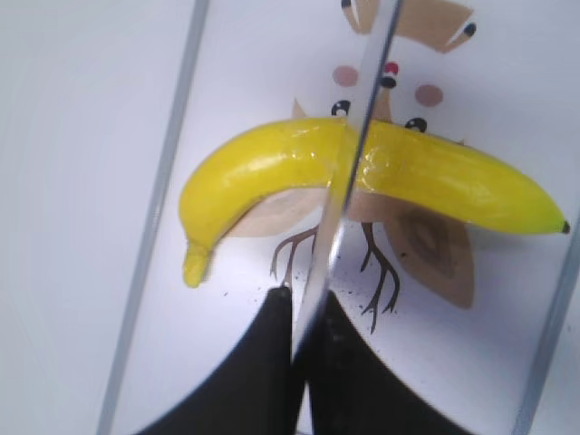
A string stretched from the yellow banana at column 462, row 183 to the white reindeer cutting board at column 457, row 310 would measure 0.073 m.
